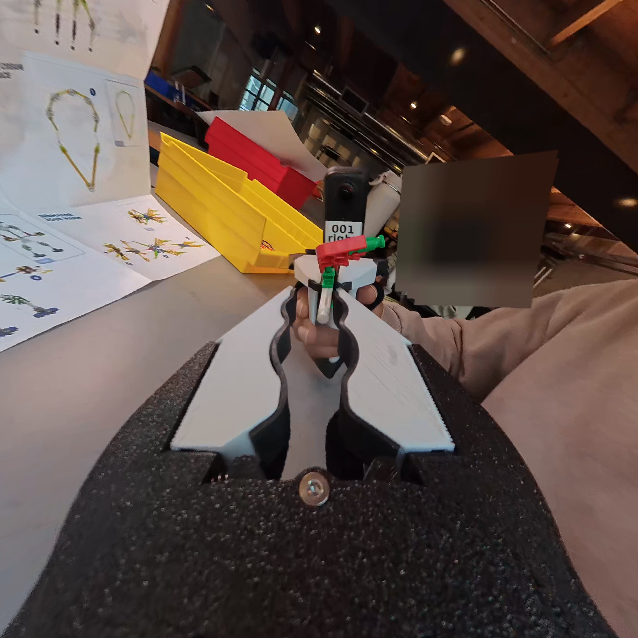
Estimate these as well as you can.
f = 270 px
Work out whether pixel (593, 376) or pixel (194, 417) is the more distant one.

pixel (593, 376)

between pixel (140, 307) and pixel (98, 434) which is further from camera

pixel (140, 307)

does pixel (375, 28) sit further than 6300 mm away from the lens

nope

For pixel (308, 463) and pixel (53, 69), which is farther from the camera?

pixel (53, 69)

